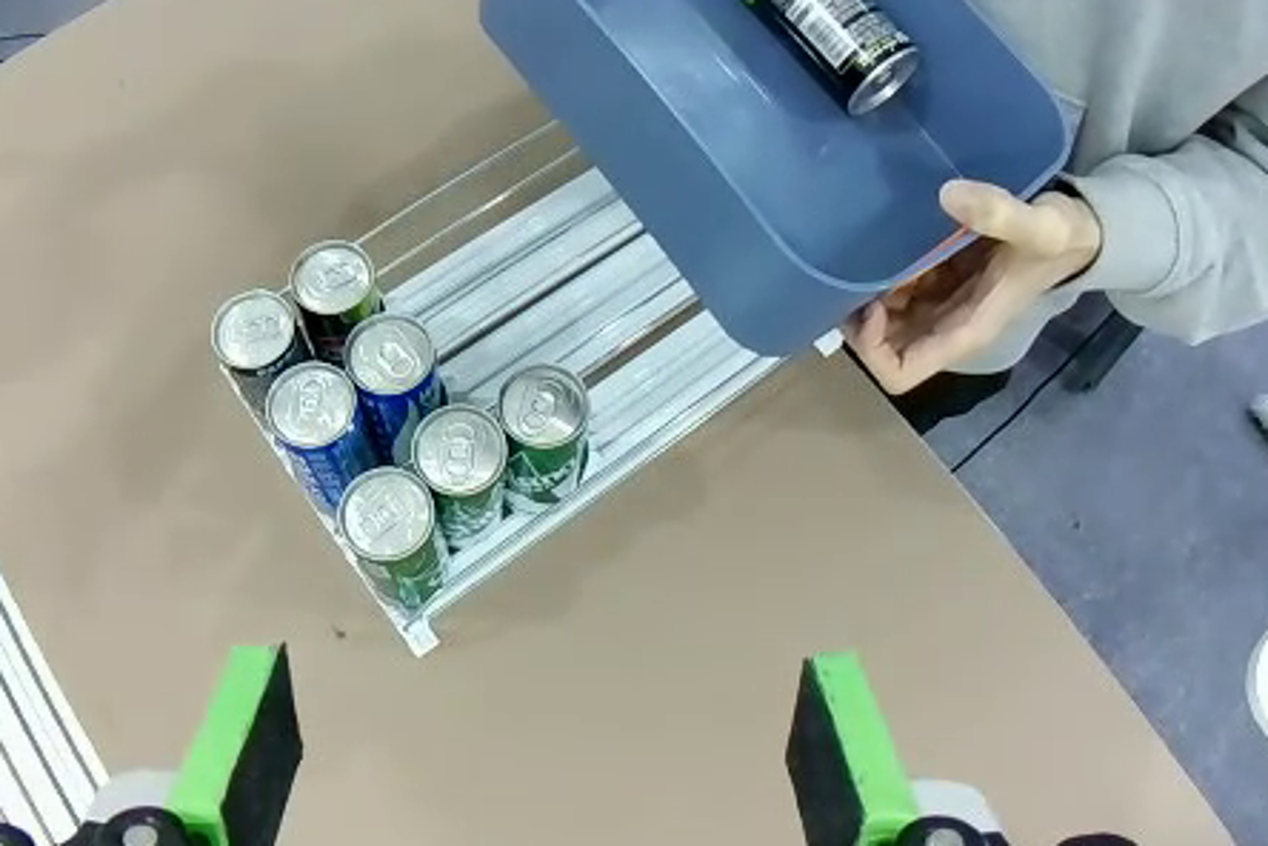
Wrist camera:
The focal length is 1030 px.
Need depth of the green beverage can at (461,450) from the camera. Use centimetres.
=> 55.5 cm.
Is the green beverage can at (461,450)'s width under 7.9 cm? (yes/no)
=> Yes
